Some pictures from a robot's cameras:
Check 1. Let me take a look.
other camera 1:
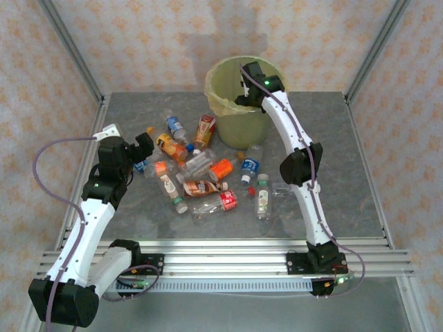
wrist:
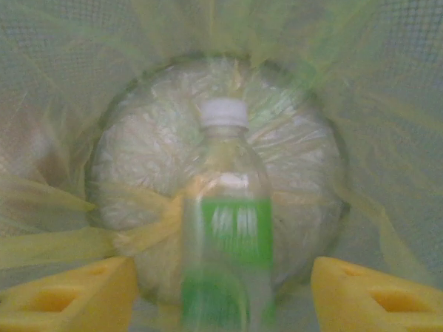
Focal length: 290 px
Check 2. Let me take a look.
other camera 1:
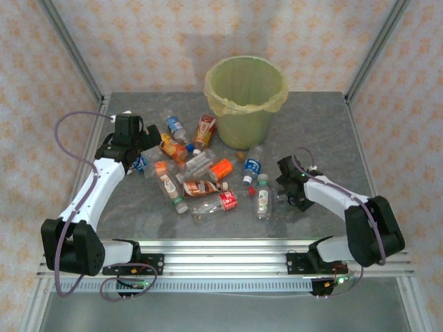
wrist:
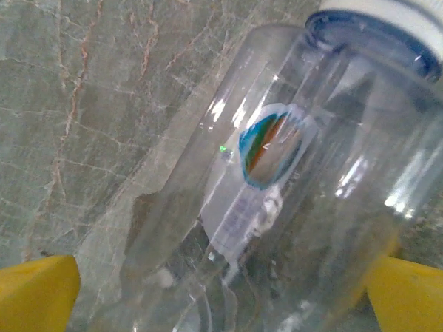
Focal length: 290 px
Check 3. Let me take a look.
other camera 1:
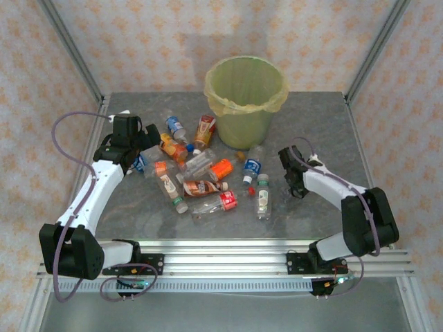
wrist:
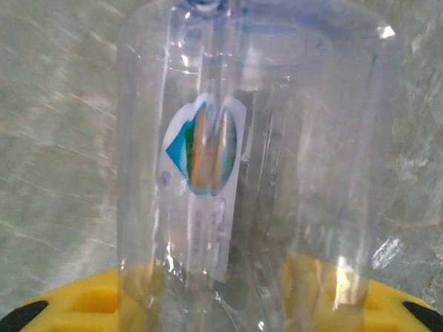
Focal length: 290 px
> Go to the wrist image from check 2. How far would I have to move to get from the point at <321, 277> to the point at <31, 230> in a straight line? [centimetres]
approx. 12.1cm
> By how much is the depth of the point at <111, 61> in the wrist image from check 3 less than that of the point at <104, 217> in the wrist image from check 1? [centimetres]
11.5cm
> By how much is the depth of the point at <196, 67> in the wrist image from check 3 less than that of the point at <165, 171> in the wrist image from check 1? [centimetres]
11.8cm
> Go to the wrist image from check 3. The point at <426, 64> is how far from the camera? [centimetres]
approx. 12.1cm
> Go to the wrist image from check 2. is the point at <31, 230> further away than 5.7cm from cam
yes
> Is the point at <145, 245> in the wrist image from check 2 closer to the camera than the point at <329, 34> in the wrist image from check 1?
yes
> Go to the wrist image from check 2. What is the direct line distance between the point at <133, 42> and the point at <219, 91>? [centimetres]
approx. 3.9cm
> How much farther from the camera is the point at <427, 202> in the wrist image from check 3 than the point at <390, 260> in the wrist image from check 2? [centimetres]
3.4cm
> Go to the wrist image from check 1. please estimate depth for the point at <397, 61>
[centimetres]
approx. 13.6cm
